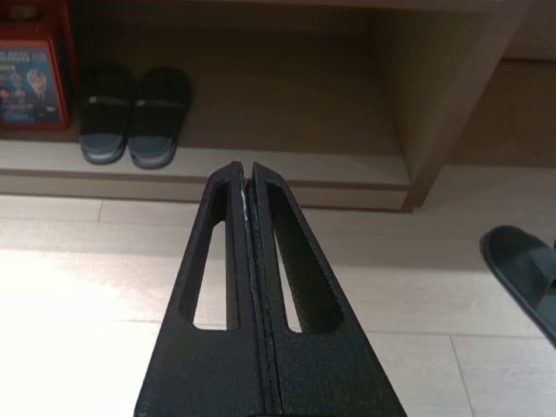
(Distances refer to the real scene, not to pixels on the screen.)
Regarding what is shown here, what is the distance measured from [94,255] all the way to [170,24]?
628mm

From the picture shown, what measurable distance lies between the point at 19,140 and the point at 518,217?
963 millimetres

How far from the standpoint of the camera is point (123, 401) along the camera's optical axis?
69.8 cm

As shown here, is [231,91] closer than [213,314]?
No

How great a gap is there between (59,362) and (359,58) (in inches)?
35.46

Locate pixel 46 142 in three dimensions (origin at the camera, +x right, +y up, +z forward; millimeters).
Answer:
(-436, 126, 900)

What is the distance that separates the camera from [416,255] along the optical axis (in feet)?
3.12

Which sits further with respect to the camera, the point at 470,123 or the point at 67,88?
the point at 470,123

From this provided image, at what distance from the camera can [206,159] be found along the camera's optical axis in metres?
0.93

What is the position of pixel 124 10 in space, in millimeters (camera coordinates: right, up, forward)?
(-362, 471, 1148)

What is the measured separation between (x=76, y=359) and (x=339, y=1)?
63.0 cm

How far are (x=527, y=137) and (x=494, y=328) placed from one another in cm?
51.1

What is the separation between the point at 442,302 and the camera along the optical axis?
0.89m

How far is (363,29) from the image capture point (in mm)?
1244

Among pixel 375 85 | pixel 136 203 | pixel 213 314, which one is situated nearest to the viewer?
pixel 213 314

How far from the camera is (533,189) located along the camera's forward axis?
1092mm

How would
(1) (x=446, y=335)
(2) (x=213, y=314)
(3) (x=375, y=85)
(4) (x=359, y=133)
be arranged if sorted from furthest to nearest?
(3) (x=375, y=85)
(4) (x=359, y=133)
(1) (x=446, y=335)
(2) (x=213, y=314)

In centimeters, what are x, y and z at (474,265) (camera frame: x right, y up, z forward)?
(34.0, -9.9, 95.3)

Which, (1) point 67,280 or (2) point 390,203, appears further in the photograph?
(2) point 390,203

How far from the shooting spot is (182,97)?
991 millimetres

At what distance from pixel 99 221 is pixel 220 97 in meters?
0.36

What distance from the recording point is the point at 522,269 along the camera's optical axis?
2.997ft

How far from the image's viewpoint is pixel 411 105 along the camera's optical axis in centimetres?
97.2
